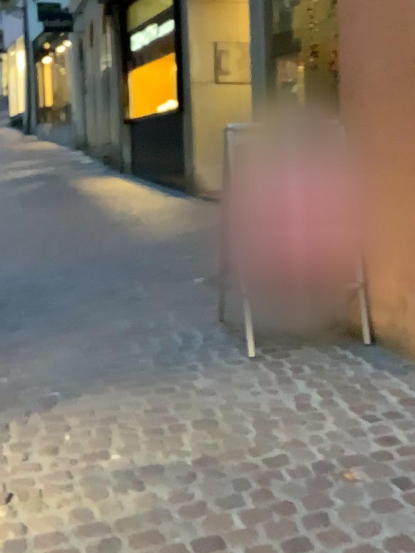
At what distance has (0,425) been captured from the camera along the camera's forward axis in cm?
347

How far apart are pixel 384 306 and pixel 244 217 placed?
818 mm

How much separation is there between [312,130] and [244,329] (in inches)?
42.4

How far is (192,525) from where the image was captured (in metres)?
2.66

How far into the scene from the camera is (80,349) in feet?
14.2

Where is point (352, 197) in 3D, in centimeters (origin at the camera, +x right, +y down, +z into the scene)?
(73, -39, 426)

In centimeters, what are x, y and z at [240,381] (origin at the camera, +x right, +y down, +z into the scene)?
(15, 46, 384)

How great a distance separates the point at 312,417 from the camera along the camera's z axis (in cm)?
342

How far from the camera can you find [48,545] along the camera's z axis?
2593 mm

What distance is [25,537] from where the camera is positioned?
2.65 m

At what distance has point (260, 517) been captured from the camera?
2.68 meters

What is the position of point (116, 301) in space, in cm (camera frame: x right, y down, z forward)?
(-53, 14, 508)

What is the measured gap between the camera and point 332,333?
4.45 metres

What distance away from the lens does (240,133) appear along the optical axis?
433 centimetres
